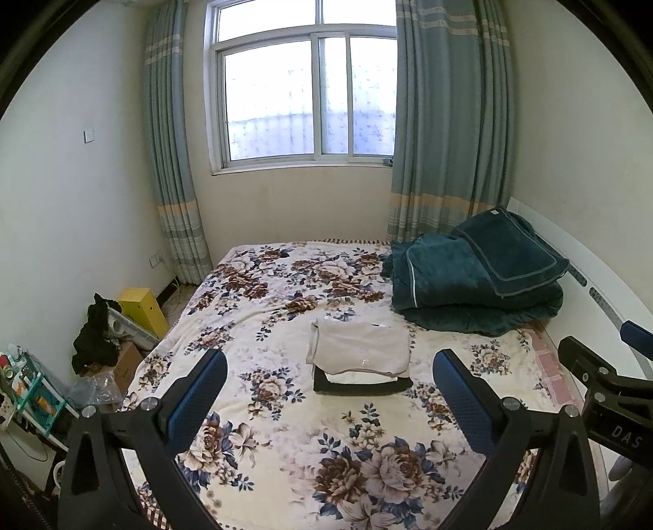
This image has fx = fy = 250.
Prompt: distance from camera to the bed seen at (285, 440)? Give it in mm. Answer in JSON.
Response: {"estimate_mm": 571}

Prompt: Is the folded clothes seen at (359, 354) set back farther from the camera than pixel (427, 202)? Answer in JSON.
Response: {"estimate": false}

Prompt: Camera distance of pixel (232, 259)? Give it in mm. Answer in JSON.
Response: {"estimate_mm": 1396}

